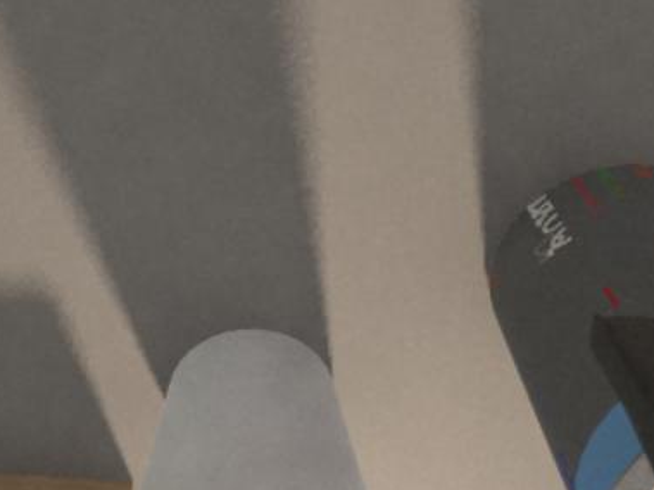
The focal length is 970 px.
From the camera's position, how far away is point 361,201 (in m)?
0.292

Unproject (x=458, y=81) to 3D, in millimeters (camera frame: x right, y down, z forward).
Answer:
(37, -46, 276)

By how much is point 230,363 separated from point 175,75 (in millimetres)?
88

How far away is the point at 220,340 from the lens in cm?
30.8

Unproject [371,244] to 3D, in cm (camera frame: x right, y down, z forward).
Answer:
(1.4, 0.0, 30.0)

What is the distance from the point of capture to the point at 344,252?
301mm

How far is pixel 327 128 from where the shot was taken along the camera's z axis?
0.280m

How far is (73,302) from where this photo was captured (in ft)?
0.994

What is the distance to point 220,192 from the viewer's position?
28.8 centimetres

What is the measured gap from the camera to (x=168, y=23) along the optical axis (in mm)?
261

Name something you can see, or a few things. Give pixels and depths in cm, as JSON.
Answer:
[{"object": "can", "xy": [647, 270], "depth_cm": 24.2}, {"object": "cup", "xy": [252, 480], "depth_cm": 24.2}]

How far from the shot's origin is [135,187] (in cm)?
28.5
